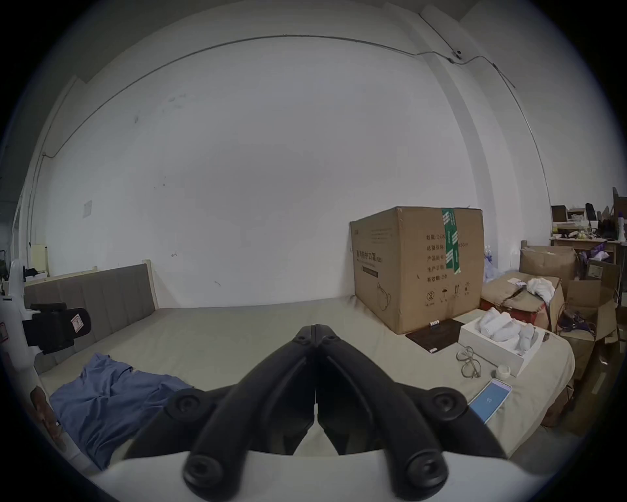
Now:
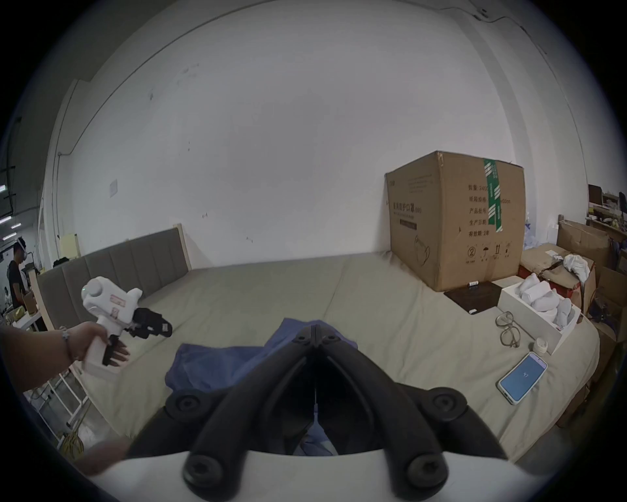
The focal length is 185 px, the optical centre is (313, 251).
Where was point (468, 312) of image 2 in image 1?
[429, 351]
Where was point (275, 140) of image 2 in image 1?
[247, 185]
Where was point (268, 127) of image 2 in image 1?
[242, 173]
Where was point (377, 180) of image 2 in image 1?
[342, 228]
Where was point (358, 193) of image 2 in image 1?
[324, 241]
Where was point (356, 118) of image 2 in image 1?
[325, 168]
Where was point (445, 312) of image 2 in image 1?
[407, 353]
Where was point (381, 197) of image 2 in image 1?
[346, 244]
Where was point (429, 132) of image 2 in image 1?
[392, 181]
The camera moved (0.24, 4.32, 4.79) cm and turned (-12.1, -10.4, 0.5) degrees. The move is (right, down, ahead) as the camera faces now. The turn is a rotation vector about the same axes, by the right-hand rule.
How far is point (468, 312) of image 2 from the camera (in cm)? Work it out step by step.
In image 1: (429, 351)
Lens distortion: too large to triangulate
Estimated depth: about 41.2 cm
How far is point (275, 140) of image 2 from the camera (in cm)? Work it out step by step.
In image 1: (247, 185)
Lens distortion: too large to triangulate
Estimated depth: about 104.0 cm
